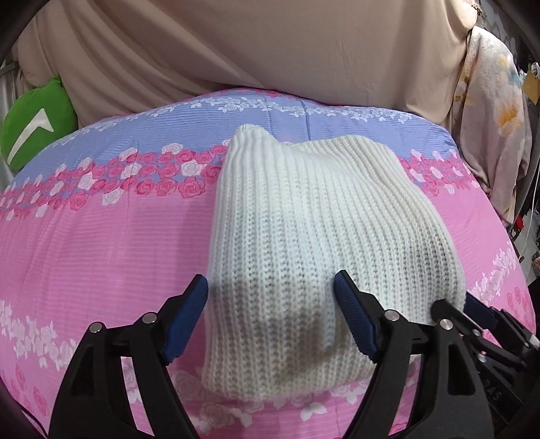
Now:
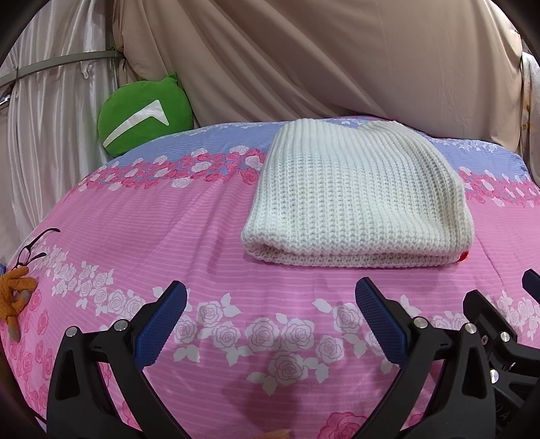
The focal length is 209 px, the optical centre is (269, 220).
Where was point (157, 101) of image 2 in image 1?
[42, 110]
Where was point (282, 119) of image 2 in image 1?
[154, 105]
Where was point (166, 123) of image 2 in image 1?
[51, 130]
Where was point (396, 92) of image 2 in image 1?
[272, 59]
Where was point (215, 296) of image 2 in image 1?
[49, 324]
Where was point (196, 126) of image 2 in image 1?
[80, 125]
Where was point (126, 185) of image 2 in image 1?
[16, 214]
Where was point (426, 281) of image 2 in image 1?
hidden
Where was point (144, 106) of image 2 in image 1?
[32, 118]
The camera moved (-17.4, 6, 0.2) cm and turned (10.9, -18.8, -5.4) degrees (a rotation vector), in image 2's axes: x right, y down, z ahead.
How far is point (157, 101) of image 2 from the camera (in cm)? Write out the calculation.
Same point in image 1: (42, 110)
Lens distortion: too large to triangulate
Estimated depth ≈ 51.7 cm
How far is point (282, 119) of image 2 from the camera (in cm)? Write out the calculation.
Same point in image 1: (154, 105)
Lens distortion: too large to triangulate
Estimated depth ≈ 59.3 cm
